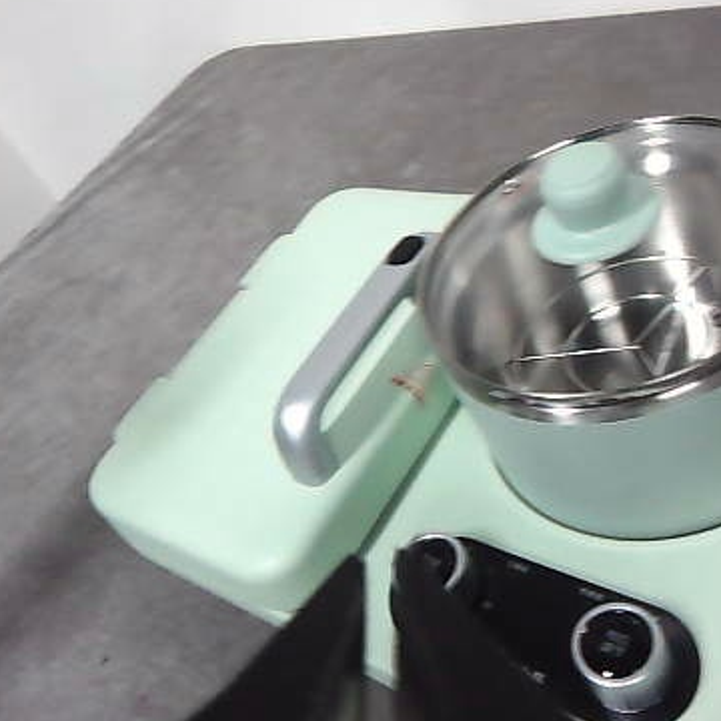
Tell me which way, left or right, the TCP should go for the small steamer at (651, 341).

Right, that's it.

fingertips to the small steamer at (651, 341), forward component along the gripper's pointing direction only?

The small steamer at (651, 341) is 260mm ahead.

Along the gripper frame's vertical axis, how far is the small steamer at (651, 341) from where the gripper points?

It's 57mm down.

